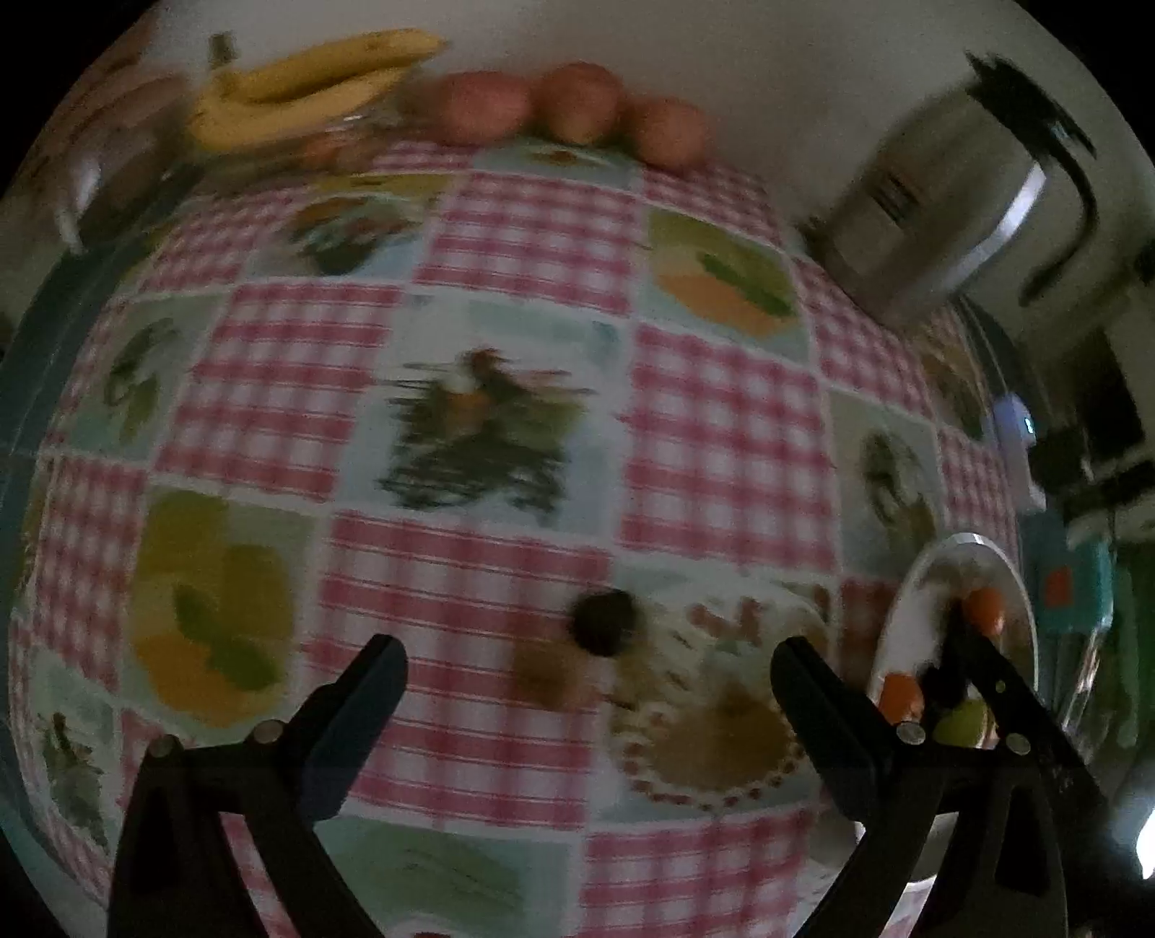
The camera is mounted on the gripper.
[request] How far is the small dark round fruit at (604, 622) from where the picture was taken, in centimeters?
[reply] 16.3 centimeters
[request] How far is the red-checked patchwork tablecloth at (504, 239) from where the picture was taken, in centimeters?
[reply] 22.7 centimeters
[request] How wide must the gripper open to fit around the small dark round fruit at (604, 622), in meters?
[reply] 0.028 meters
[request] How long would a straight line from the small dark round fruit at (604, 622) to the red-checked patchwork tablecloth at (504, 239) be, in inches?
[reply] 8.7 inches
